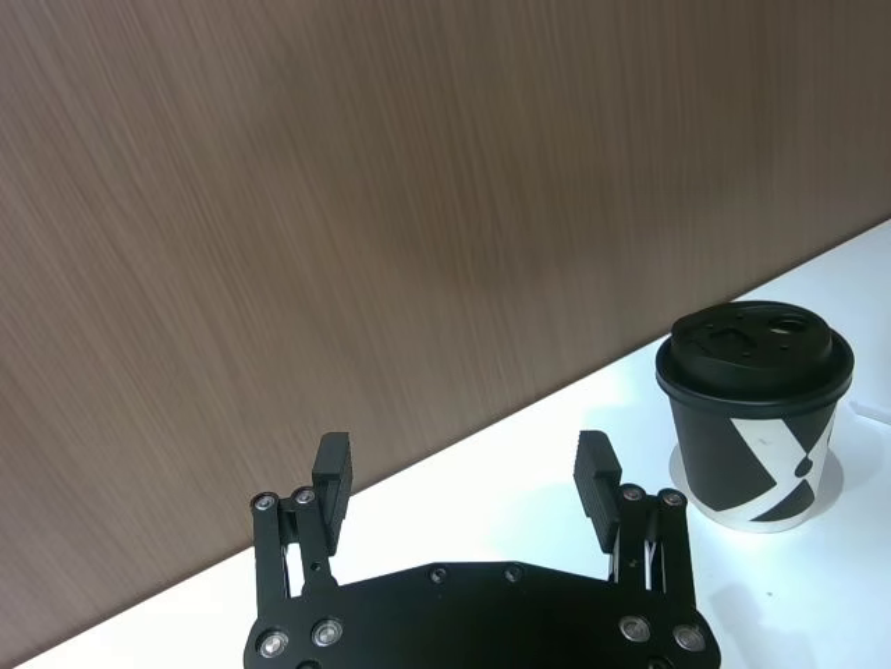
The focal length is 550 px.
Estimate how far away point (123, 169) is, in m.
0.298
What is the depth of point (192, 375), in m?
0.347
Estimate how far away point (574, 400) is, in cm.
45.4
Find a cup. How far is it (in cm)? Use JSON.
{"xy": [759, 420], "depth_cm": 24.9}
